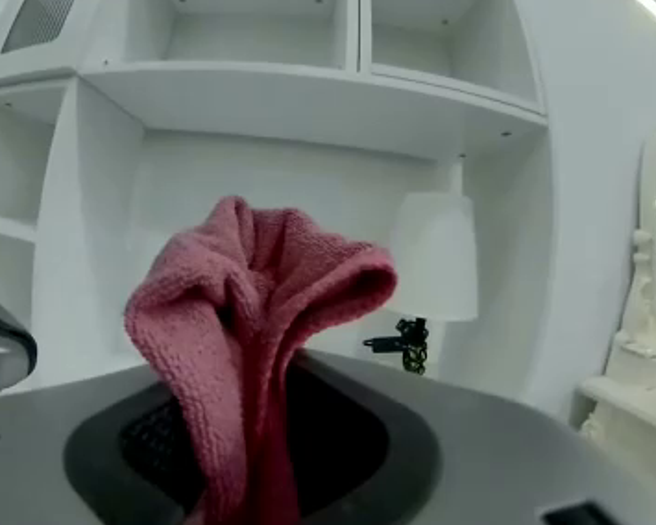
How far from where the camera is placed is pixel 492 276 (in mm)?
444

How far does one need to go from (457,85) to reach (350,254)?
32.2 centimetres

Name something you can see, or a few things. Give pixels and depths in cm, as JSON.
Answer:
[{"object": "pink cloth", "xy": [248, 309], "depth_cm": 9.1}]

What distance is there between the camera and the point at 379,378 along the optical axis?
0.292 ft

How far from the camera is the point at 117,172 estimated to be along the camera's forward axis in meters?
0.385

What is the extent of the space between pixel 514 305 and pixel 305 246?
1.350 ft

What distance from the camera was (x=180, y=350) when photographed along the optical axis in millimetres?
69

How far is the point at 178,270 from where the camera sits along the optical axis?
71 millimetres

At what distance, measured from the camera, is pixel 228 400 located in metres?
0.080

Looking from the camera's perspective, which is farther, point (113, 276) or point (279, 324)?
point (113, 276)

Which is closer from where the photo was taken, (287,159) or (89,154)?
(89,154)

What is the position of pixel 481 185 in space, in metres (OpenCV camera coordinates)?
(0.278, -0.127, 0.477)

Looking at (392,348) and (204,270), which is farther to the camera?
(392,348)

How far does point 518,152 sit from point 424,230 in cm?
20.2

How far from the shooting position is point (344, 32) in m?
0.296

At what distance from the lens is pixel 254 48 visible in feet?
1.491

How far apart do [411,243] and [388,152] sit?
240 millimetres

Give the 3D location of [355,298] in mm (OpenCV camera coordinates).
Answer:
(10, 12, 98)
